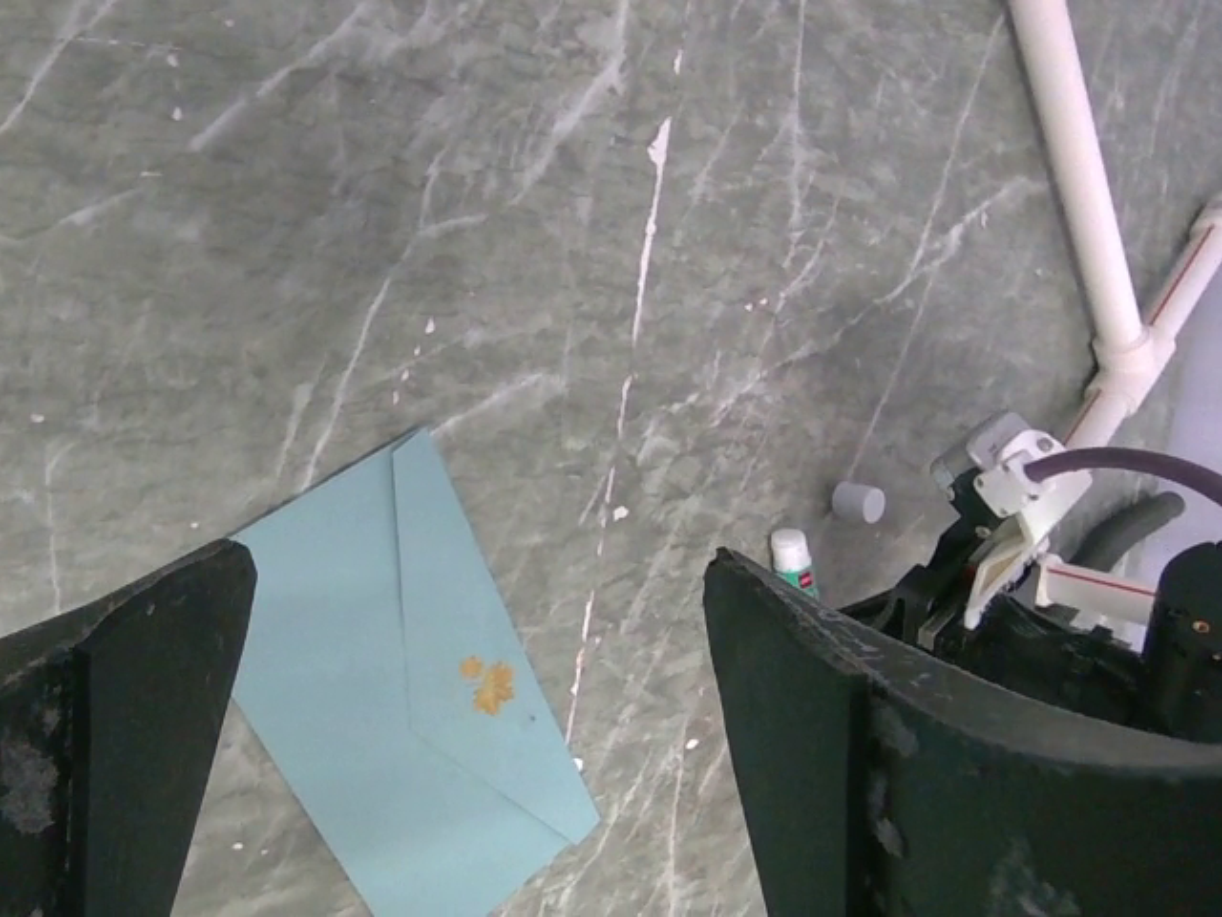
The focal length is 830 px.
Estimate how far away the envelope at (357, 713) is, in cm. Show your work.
Actual span ≈ 11.2 cm
Edges: (269, 753), (520, 642)
Span in pixels = √((520 - 269)² + (753 - 642)²) = 274 px
Depth = focal length × actual span / span in pixels = 830 × 11.2 / 274 = 33.9 cm
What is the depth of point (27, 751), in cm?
8.0
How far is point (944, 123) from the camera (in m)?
0.464
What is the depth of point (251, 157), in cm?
27.4
